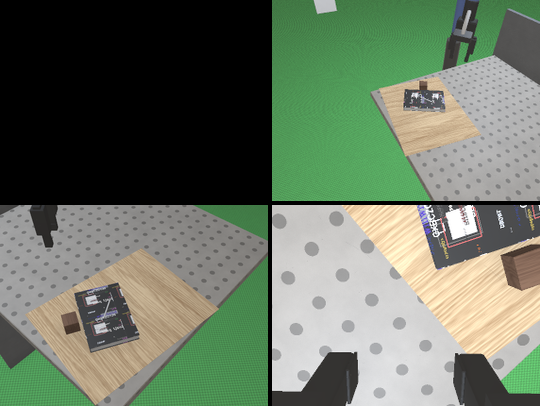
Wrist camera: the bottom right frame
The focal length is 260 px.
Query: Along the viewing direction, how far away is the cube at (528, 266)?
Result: approximately 256 mm
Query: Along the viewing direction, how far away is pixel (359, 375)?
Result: approximately 320 mm
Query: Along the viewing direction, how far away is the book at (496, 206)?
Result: approximately 259 mm
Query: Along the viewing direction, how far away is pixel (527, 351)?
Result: approximately 317 mm
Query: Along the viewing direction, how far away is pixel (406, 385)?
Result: approximately 325 mm
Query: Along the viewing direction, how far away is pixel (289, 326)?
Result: approximately 303 mm
